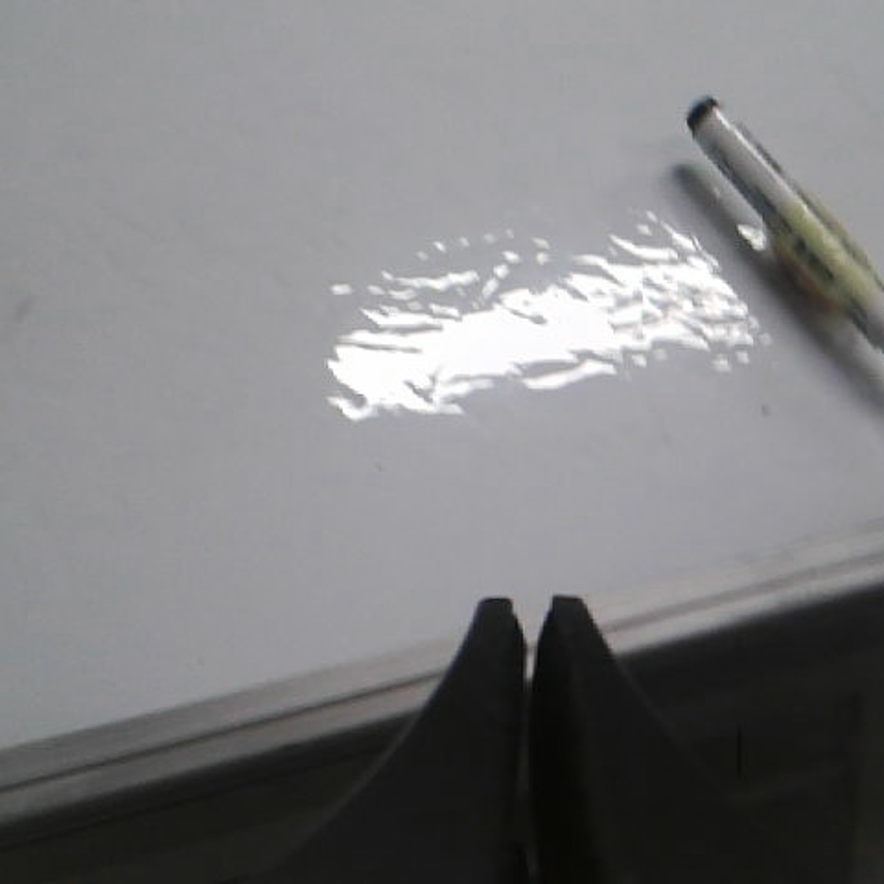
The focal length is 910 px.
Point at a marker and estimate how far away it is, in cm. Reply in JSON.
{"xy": [816, 249], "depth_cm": 30.7}
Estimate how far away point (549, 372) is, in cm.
30.4
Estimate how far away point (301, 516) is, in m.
0.272
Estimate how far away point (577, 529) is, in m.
0.282
